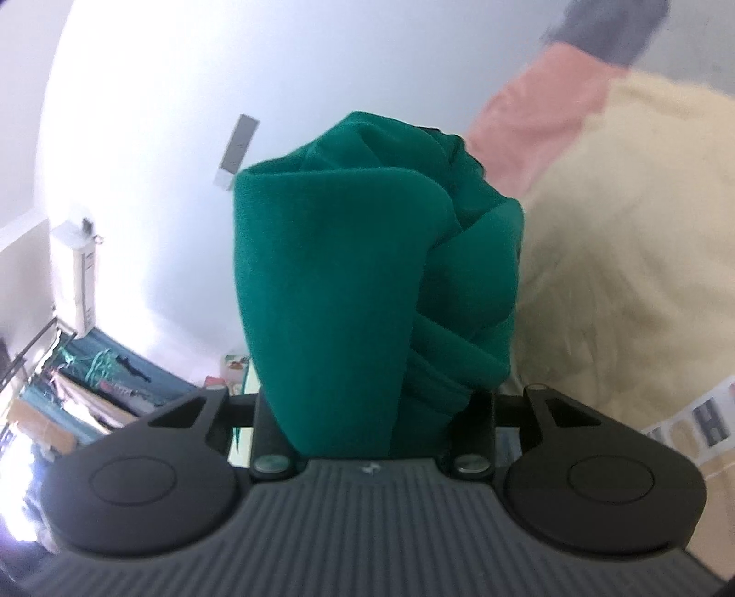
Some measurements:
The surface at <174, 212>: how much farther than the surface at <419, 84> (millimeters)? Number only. 230
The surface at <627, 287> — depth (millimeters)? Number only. 139
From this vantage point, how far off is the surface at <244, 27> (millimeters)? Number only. 1027
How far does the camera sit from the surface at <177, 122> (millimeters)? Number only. 1206
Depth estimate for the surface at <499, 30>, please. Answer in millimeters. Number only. 1049
